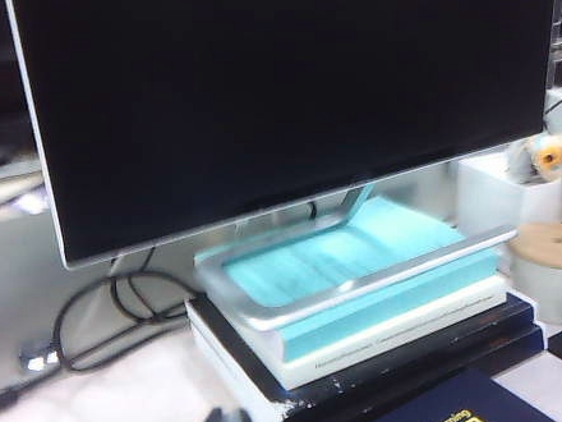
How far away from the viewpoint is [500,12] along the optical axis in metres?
0.56

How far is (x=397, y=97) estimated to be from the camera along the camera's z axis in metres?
0.53

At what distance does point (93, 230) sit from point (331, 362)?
22.0cm

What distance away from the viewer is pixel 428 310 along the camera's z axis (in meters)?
0.53

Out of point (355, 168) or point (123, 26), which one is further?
point (355, 168)

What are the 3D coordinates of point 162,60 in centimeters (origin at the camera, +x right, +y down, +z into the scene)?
(-8.4, -10.6, 40.9)

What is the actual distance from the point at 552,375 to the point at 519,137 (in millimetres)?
251

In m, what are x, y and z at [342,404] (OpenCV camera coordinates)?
(0.050, 0.157, 0.474)

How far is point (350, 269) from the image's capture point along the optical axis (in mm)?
551

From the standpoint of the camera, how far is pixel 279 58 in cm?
45.4

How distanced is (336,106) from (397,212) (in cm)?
20.9

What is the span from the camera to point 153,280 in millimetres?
631

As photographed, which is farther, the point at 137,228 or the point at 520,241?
the point at 520,241

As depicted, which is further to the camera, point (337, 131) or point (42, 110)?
point (337, 131)

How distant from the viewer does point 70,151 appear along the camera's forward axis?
0.40 m

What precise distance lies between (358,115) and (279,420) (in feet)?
0.86

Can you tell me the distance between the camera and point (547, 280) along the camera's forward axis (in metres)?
0.59

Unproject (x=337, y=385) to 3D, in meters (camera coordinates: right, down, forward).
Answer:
(0.046, 0.142, 0.478)

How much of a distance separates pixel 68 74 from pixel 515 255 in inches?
18.48

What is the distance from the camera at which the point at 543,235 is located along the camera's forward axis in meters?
0.63

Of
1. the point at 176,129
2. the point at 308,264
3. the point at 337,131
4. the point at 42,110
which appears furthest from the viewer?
the point at 308,264

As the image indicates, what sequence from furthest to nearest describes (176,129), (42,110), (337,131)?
1. (337,131)
2. (176,129)
3. (42,110)

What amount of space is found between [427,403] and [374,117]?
0.25m
